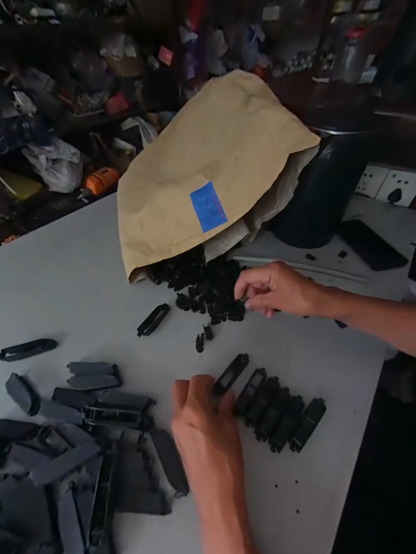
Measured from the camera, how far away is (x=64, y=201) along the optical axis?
157.3 centimetres

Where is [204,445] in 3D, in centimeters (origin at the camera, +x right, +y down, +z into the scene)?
(-0.3, 16.4, 21.4)

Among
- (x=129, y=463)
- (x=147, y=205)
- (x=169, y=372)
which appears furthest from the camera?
(x=147, y=205)

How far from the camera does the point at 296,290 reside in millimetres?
279

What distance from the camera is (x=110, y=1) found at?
1.397 m

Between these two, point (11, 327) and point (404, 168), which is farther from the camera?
point (404, 168)

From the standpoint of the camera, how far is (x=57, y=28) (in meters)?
1.326

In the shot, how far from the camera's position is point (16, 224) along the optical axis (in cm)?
147.8

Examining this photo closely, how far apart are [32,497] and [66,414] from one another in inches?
2.97

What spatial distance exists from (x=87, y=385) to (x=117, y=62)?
224.0 cm

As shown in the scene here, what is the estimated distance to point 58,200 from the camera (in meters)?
1.551

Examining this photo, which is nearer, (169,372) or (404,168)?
(169,372)

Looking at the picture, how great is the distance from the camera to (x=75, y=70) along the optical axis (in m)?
1.482

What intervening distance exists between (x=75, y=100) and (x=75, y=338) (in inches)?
75.86

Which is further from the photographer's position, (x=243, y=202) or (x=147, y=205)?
(x=147, y=205)

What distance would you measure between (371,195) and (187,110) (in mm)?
640

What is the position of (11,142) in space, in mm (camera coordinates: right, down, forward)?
(-1060, -726, 1218)

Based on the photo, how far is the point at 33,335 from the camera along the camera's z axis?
37.8 cm

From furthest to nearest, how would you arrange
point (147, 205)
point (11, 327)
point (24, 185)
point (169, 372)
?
point (24, 185), point (147, 205), point (11, 327), point (169, 372)

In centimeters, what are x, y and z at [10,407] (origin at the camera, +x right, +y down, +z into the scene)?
(-26.4, 17.4, 29.8)

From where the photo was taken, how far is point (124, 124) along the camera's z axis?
1.832 meters

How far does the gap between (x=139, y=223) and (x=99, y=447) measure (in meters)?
0.384

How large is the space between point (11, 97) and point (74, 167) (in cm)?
41.5
